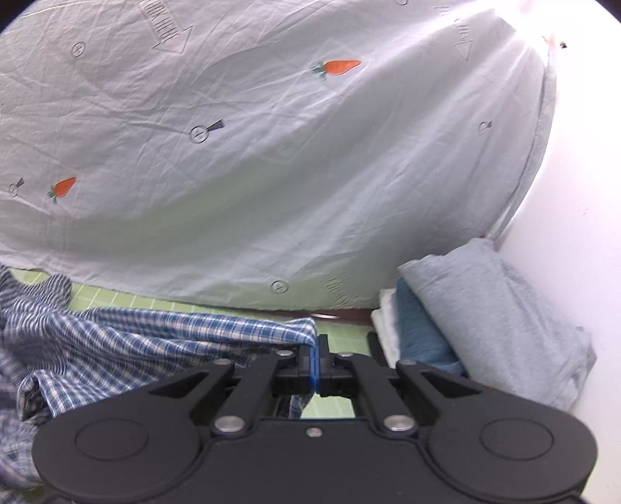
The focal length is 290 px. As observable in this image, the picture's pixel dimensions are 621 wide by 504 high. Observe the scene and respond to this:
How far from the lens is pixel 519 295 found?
0.365m

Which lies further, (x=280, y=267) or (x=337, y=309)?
(x=337, y=309)

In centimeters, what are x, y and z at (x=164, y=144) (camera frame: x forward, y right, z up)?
(36.0, -23.0, 18.5)

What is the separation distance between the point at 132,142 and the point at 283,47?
0.872ft

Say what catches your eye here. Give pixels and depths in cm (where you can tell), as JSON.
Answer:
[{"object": "green mat", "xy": [342, 333], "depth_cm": 57.7}, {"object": "white wall", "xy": [582, 194]}]

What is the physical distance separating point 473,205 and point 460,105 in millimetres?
198

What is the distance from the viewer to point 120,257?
433 mm

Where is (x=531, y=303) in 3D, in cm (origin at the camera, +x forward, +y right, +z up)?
(35.6, 32.7, -5.3)

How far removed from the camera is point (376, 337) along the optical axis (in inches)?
21.77

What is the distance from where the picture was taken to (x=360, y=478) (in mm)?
40

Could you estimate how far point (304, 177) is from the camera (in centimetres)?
43.0

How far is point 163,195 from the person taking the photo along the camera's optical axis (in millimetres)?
396

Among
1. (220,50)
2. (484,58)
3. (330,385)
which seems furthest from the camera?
(484,58)

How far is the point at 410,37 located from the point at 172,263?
55.5cm

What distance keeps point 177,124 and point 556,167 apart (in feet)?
2.380

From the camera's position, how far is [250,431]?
2.05 inches

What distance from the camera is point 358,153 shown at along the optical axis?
42.6cm

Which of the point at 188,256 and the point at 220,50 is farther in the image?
the point at 188,256
